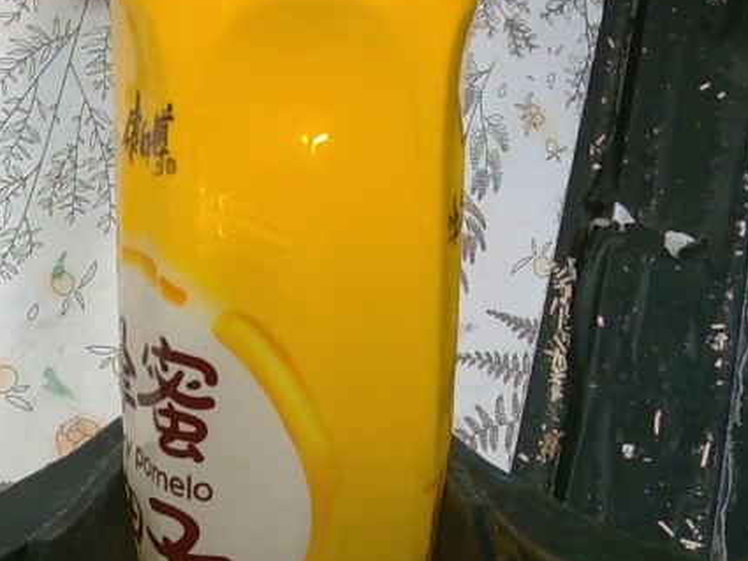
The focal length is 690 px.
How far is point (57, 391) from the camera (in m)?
0.240
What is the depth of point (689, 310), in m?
0.287
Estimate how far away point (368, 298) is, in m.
0.080
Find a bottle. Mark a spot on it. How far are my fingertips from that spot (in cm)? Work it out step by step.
Where the fingertips would meet: at (286, 418), depth ≈ 14.9 cm
Bottle: at (293, 37), depth ≈ 7.1 cm
Ahead = object depth - fingertip depth = 7.1 - 14.9 = -7.8 cm
Right of the fingertips ≈ 0.1 cm
Down from the fingertips ≈ -4.9 cm
Distance = sqrt(ahead^2 + right^2 + down^2) = sqrt((-7.8)^2 + 0.1^2 + (-4.9)^2) = 9.2 cm
